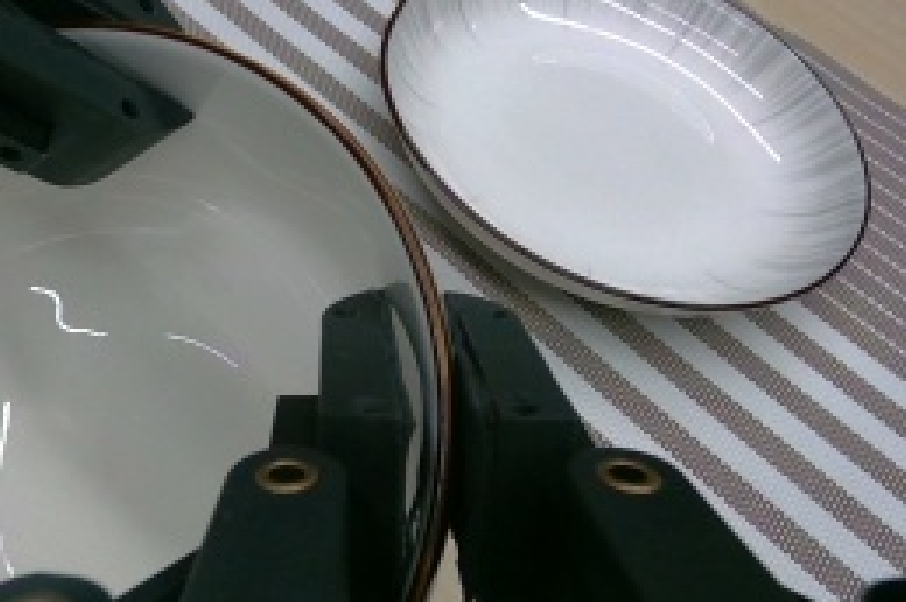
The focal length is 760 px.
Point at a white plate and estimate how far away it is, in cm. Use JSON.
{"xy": [624, 131], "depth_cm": 30.2}
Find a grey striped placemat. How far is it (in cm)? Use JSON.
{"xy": [865, 411], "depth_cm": 25.7}
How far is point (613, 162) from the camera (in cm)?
29.2
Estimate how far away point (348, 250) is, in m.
0.103
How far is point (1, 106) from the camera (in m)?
0.090
